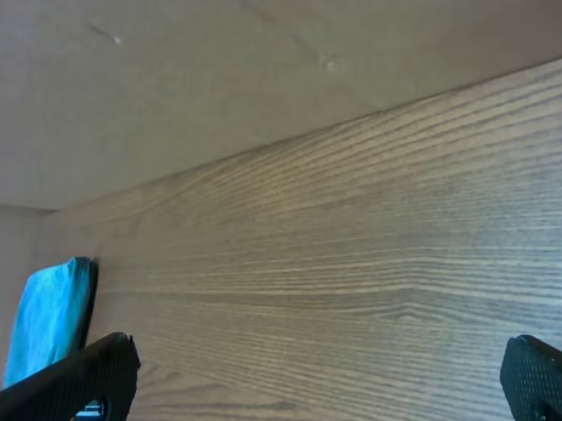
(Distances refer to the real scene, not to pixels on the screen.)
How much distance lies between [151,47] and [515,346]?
0.920 feet

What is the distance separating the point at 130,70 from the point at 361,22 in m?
0.181

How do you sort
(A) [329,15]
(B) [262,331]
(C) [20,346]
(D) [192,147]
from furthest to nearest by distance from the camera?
(C) [20,346] → (D) [192,147] → (B) [262,331] → (A) [329,15]

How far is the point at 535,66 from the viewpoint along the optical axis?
0.258 meters

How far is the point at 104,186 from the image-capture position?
2.165ft

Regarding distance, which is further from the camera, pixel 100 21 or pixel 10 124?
pixel 10 124

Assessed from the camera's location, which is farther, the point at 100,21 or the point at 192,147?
the point at 192,147

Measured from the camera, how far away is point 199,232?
50.3 centimetres

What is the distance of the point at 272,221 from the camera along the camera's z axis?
1.361ft

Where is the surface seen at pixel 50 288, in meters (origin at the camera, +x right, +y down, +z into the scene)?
(-0.409, 0.139, 0.742)

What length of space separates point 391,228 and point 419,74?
120 mm

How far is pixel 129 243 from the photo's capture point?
0.633 m

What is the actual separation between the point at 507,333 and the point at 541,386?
0.628ft

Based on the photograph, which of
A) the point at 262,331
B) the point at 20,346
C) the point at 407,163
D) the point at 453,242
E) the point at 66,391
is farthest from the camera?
the point at 20,346

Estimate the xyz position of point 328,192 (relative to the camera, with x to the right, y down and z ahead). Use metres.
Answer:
(0.045, -0.017, 0.369)

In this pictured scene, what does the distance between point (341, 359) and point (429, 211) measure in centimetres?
14.0

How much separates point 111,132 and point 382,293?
1.070 feet

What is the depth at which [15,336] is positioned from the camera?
2.523 ft

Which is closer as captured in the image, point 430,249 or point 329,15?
point 329,15

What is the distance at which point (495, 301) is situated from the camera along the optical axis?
0.807ft

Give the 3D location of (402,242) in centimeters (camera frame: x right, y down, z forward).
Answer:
(9.6, 2.5, 30.4)

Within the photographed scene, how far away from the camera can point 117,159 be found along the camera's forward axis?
1.716 ft

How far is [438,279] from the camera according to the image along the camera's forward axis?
0.908 feet
